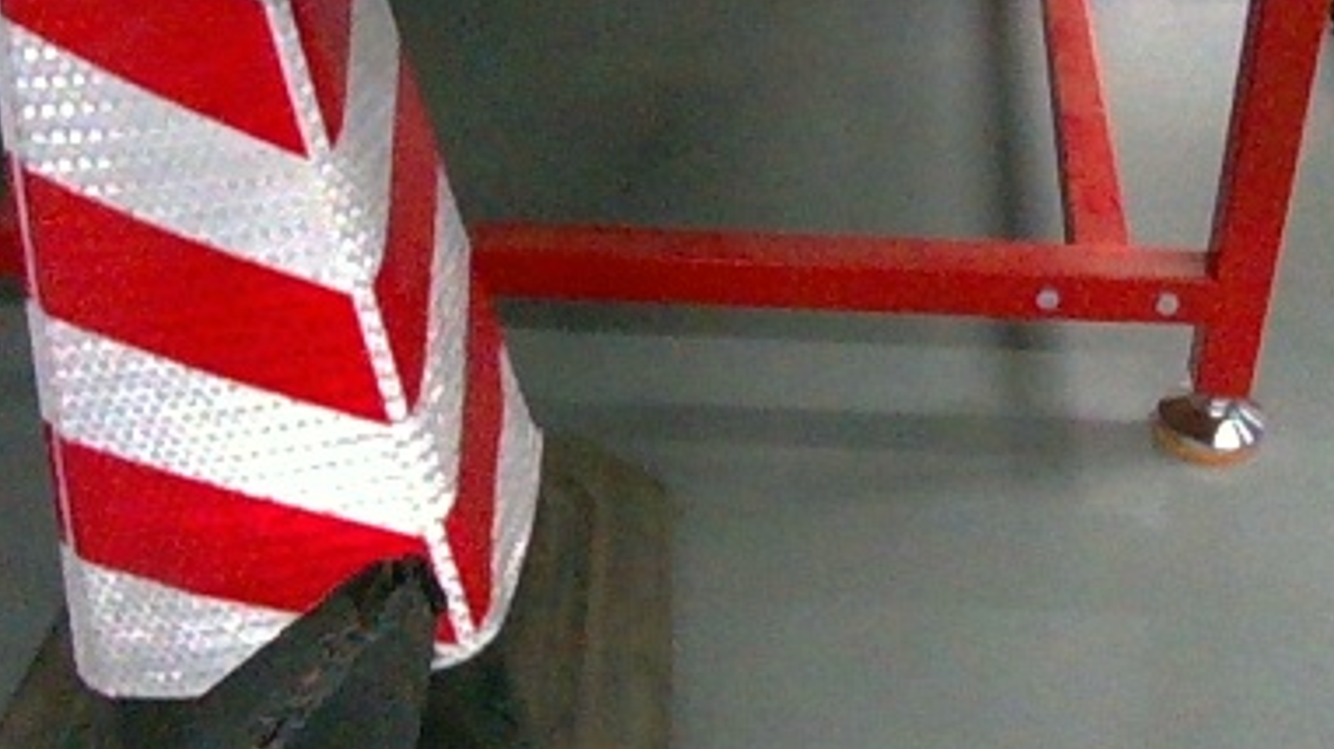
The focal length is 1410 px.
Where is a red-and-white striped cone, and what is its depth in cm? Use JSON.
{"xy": [274, 383], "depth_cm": 63.4}
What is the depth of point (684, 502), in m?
0.97
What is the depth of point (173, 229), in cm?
59.8
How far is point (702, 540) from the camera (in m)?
0.94
